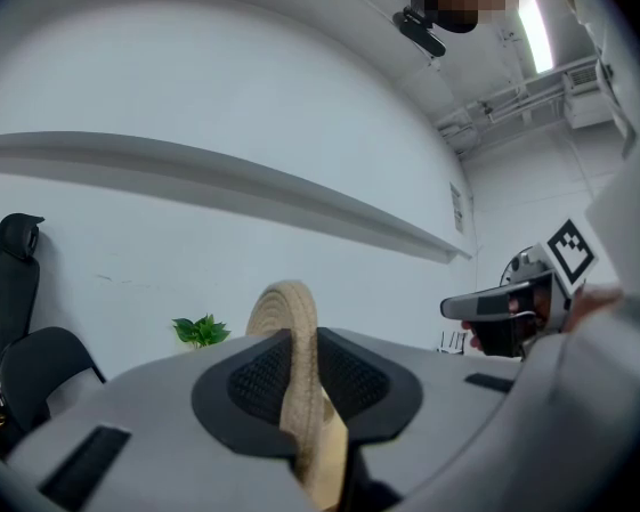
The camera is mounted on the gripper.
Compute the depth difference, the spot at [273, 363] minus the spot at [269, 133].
About -49.4 centimeters.
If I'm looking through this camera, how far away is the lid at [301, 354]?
About 11.0 centimeters.
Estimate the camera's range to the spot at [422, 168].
About 130.8 centimeters.
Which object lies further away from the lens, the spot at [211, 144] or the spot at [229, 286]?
The spot at [229, 286].
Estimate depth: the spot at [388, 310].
About 115.3 centimeters.
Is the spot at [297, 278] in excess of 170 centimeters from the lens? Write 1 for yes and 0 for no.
0
